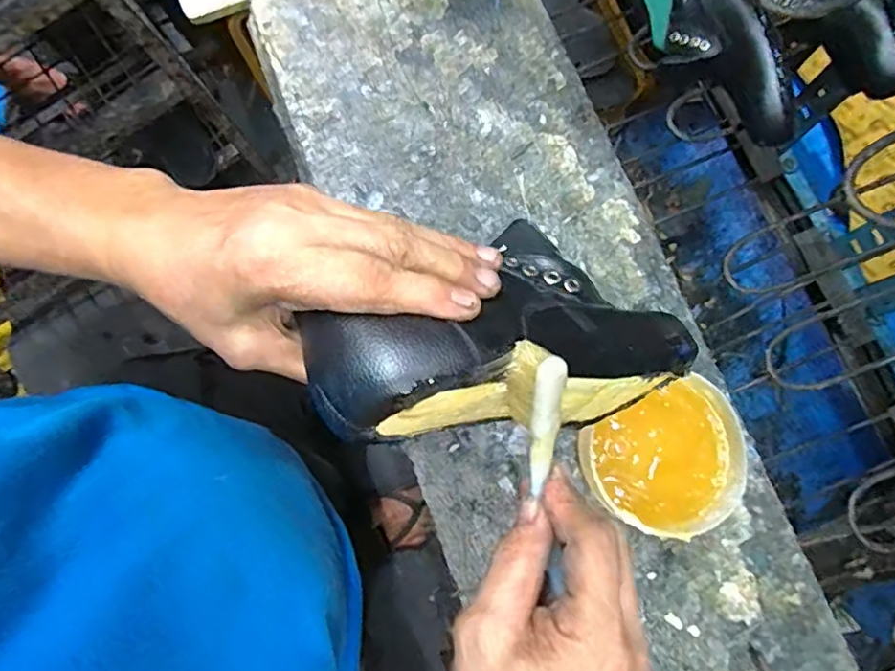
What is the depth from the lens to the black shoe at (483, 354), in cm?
33.5
